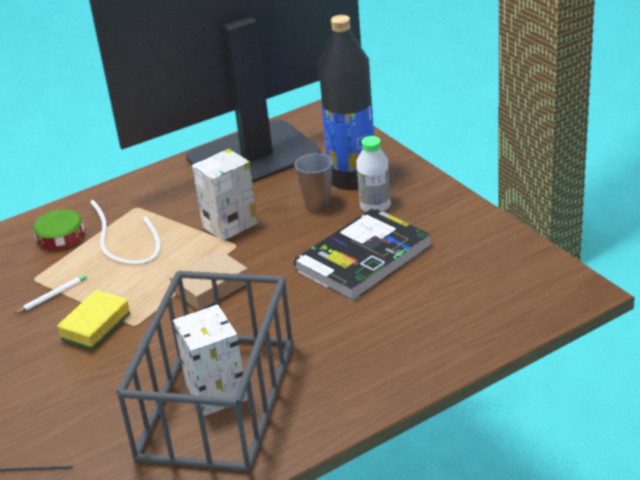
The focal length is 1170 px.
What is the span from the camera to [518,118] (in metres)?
2.958

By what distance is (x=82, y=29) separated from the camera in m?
4.721

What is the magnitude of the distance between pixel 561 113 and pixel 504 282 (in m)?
1.113

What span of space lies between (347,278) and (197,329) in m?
0.320

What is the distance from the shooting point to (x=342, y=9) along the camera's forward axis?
2.159 metres

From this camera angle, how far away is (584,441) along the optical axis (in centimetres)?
263.6

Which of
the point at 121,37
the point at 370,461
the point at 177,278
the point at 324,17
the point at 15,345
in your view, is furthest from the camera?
the point at 370,461

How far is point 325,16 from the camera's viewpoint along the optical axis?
2.146 m

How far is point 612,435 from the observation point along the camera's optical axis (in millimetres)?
2644

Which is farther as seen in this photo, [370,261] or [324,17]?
[324,17]

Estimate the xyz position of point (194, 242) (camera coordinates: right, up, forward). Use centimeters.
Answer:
(-21.4, -0.4, 199.1)

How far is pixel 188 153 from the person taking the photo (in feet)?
7.300

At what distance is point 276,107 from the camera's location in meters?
4.046

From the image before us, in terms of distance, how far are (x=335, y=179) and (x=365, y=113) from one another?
0.470 feet

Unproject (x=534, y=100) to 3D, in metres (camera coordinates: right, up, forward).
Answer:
(0.527, 0.343, 2.874)

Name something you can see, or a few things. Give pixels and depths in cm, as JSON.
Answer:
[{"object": "bottle", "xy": [373, 176], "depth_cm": 198.3}, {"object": "can", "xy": [59, 230], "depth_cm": 199.8}]

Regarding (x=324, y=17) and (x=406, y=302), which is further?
(x=324, y=17)

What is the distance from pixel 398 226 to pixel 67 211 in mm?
582
